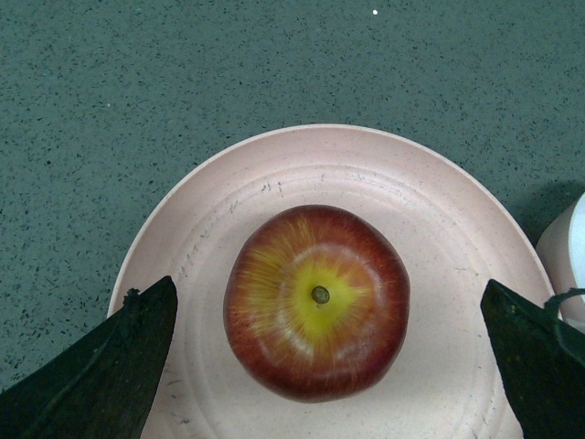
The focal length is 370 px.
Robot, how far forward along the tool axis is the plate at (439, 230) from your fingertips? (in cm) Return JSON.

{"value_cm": 10.8}

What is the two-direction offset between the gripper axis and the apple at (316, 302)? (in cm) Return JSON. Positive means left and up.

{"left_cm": 0.1, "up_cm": -2.4}

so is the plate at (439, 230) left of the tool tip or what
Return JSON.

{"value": false}

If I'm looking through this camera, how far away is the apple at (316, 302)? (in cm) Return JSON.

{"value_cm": 13.3}

